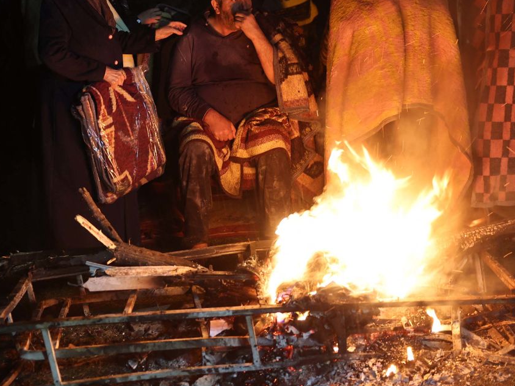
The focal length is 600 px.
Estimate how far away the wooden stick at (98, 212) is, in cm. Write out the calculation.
Edge pixels: (79, 188), (118, 242)
Physical size: about 38.5 cm
Size in pixels = sqrt((118 - 79)^2 + (242 - 188)^2) = 67 px
Depth = focal length * physical size / size in pixels = 600 * 38.5 / 67 = 344.8 cm
